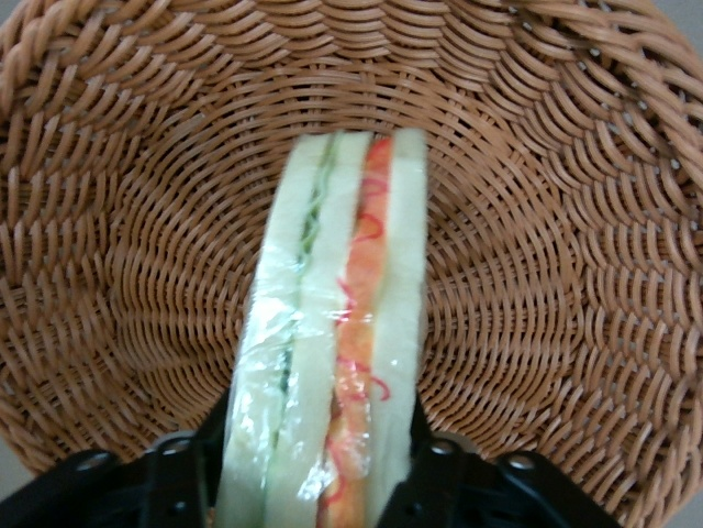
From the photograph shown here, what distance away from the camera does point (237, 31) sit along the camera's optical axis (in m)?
0.14

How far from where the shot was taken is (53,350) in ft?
0.62

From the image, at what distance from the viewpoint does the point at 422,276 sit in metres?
0.12

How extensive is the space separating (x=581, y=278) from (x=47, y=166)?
0.22m

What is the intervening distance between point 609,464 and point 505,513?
0.343ft

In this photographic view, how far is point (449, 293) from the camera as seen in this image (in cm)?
18.9

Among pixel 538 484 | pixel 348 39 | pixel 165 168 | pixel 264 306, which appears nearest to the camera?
pixel 538 484

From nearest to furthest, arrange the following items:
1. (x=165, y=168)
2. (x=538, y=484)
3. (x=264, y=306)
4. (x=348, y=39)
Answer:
(x=538, y=484)
(x=264, y=306)
(x=348, y=39)
(x=165, y=168)

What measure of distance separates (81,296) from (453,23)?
190 mm

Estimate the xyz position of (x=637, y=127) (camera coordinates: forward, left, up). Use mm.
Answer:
(127, -85, 43)

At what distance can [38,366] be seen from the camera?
0.19 m

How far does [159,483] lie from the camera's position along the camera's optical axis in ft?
0.31

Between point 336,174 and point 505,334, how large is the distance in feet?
0.36

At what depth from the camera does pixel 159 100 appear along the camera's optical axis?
16.4cm

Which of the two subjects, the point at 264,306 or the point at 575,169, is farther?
the point at 575,169

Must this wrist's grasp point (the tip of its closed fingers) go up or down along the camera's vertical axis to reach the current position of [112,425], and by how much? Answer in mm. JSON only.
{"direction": "down", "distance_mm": 24}

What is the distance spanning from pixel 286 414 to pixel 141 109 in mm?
131

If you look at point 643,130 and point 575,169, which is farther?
point 575,169

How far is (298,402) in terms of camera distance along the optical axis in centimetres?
11.2

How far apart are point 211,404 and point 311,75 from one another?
0.16 meters

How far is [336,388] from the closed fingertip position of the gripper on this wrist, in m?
0.06

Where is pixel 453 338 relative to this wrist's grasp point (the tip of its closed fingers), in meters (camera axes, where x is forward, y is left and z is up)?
(0.035, -0.058, 0.021)

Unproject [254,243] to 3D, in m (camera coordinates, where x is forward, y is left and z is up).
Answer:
(0.189, 0.044, 0.012)

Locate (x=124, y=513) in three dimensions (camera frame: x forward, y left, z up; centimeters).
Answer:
(10.1, 5.5, -5.8)

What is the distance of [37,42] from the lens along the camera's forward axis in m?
0.13

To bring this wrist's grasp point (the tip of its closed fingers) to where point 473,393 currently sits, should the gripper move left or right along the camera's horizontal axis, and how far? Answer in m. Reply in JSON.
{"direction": "right", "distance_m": 0.070}

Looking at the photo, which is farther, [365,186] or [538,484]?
[365,186]
